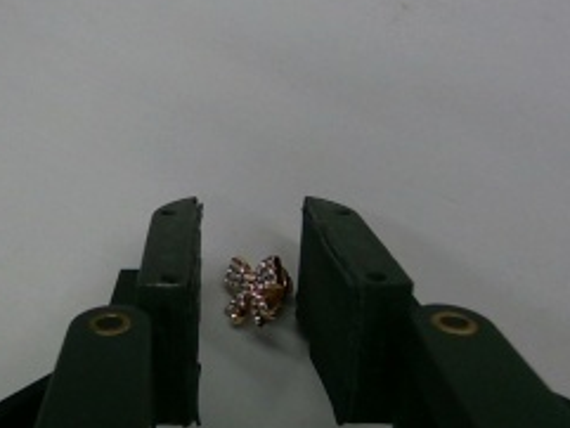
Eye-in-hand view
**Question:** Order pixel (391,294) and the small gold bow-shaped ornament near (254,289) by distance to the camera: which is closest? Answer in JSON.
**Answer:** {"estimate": "pixel (391,294)"}

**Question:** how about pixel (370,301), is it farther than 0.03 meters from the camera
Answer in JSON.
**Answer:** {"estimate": true}

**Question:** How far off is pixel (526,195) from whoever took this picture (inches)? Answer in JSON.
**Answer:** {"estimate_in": 5.2}

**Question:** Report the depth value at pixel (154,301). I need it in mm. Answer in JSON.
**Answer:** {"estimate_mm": 69}

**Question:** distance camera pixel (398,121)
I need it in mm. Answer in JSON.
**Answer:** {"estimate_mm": 139}

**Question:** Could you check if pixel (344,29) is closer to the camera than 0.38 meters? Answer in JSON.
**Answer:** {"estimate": true}

